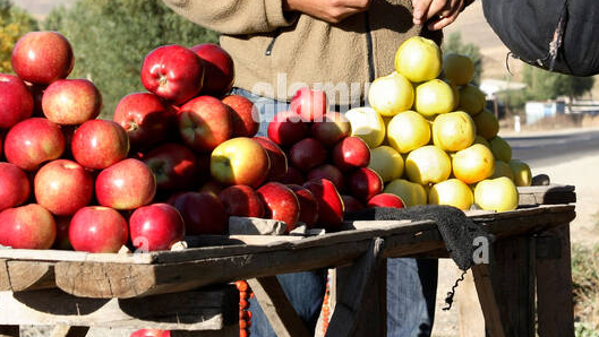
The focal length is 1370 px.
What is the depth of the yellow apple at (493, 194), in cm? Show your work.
Endpoints: (473, 194), (518, 194)
True span ≈ 12.1 cm
Apparent span = 518 - 473 = 45 px
Depth = focal length × true span / apparent span = 1370 × 12.1 / 45 = 368.4 cm
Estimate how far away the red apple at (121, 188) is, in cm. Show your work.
Endpoints: (94, 184), (156, 184)
True span ≈ 10.5 cm
Apparent span = 156 - 94 = 62 px
Depth = focal length × true span / apparent span = 1370 × 10.5 / 62 = 232.0 cm
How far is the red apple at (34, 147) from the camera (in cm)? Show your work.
Endpoints: (3, 144), (66, 144)
True span ≈ 11.0 cm
Apparent span = 66 - 3 = 63 px
Depth = focal length × true span / apparent span = 1370 × 11.0 / 63 = 239.2 cm
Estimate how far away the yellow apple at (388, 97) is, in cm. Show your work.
Endpoints: (367, 95), (414, 95)
True span ≈ 13.1 cm
Apparent span = 414 - 367 = 47 px
Depth = focal length × true span / apparent span = 1370 × 13.1 / 47 = 381.9 cm
